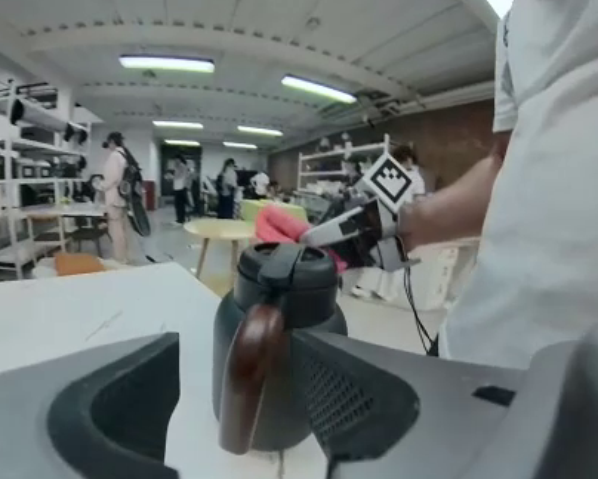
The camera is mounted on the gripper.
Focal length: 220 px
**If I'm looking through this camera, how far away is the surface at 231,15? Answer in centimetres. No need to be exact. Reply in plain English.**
The surface at 231,15 appears at a camera distance of 168 centimetres.

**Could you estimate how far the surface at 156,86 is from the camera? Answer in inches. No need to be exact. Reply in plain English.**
The distance between the lens and the surface at 156,86 is 121 inches.

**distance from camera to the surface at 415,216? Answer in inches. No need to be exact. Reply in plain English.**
The depth of the surface at 415,216 is 13 inches.

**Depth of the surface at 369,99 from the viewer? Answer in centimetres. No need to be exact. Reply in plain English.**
From the lens, the surface at 369,99 is about 378 centimetres away.

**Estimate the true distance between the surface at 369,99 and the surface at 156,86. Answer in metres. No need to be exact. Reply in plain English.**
distance from the surface at 369,99 to the surface at 156,86 is roughly 4.05 metres

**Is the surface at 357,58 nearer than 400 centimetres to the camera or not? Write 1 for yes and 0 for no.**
1

